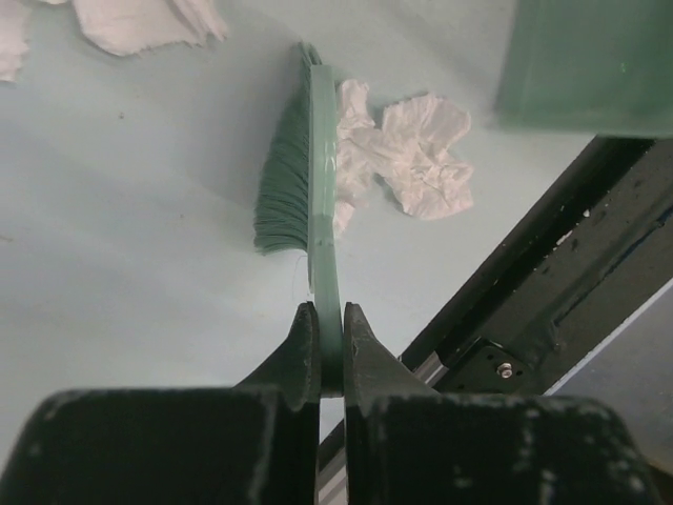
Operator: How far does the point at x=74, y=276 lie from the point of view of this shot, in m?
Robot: 0.293 meters or so.
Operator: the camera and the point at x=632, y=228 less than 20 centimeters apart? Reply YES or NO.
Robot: NO.
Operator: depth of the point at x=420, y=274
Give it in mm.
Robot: I'd say 330 millimeters.
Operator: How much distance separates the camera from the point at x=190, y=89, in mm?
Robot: Around 249 millimeters.
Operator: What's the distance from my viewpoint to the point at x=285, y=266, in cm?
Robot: I'd estimate 31.1 centimeters.
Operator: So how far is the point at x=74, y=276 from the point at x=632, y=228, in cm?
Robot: Close to 43.4 centimeters.
